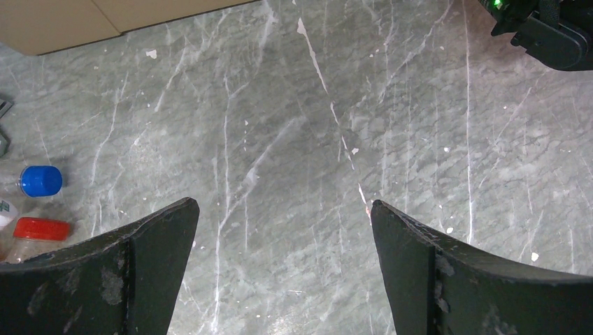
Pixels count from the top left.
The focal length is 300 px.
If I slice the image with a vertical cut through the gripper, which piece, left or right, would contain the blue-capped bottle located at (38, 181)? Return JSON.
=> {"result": "left"}
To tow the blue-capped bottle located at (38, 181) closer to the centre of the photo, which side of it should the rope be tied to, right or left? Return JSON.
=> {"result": "right"}
